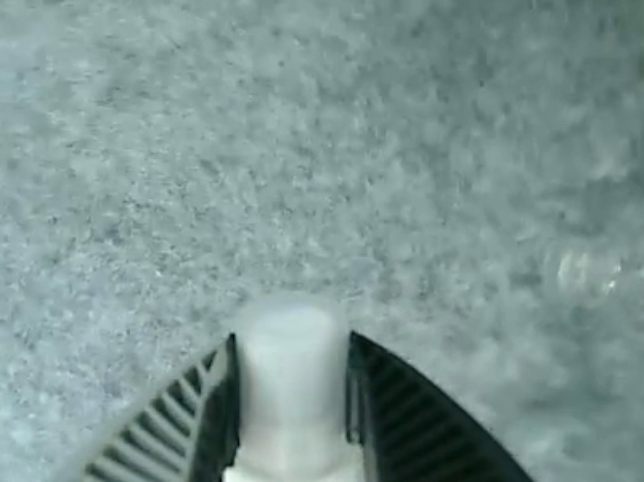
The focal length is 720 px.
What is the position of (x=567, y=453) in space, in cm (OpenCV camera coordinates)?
(7.9, 6.8, 22.9)

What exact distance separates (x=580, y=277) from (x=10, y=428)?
194mm

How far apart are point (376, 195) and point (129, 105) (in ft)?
0.269

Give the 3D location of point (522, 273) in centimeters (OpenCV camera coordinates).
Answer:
(6.3, 1.0, 22.5)

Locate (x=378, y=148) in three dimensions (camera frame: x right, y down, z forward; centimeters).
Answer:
(1.7, -2.8, 22.4)

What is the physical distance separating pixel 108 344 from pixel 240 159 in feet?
0.245

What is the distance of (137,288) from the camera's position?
0.239 m

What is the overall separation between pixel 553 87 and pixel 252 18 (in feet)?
0.299

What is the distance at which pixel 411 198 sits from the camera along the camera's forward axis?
0.740 ft

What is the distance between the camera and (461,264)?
0.227 metres

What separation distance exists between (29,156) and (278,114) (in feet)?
0.267

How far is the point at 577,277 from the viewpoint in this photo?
8.76 inches

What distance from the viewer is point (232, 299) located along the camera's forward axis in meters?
0.237

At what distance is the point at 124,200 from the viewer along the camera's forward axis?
0.235 metres

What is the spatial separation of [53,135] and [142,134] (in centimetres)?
2.8

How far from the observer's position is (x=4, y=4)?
22.8 cm

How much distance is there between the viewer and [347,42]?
0.720ft

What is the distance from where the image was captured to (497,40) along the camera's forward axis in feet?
0.703
